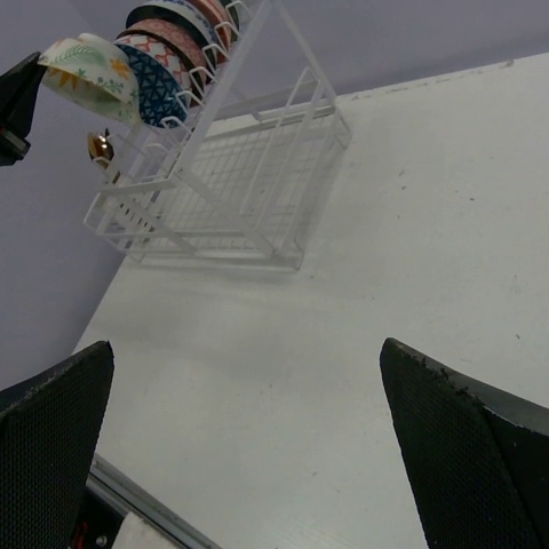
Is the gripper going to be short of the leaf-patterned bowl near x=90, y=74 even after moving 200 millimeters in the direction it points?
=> Yes
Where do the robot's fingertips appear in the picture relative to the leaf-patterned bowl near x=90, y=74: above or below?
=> Below
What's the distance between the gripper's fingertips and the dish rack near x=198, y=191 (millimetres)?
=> 369
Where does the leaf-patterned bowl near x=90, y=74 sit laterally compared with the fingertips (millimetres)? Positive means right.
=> -148
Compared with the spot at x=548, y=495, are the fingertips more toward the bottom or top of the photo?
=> Top
